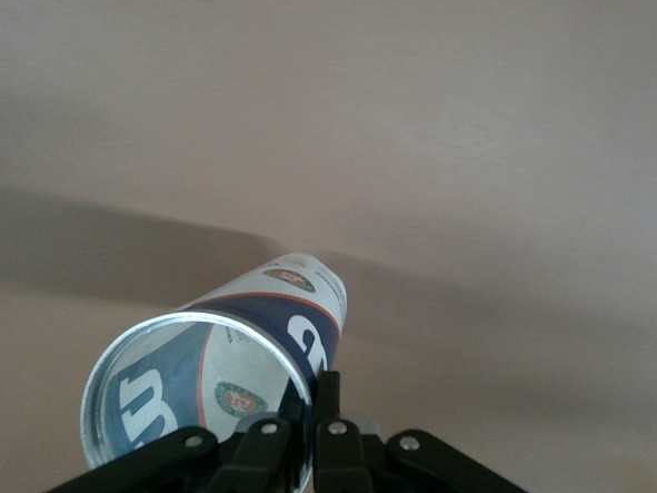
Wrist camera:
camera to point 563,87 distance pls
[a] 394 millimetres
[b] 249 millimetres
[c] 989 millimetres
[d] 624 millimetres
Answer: a
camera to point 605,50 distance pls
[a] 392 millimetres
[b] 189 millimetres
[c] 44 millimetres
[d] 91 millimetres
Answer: a
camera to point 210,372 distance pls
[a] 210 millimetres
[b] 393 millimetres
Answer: a
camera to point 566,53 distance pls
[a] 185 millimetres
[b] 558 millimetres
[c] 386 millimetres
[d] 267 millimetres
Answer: c
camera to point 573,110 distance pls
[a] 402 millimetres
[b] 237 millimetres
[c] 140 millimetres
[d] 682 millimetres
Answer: a
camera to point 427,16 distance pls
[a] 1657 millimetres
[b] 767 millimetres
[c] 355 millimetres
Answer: c
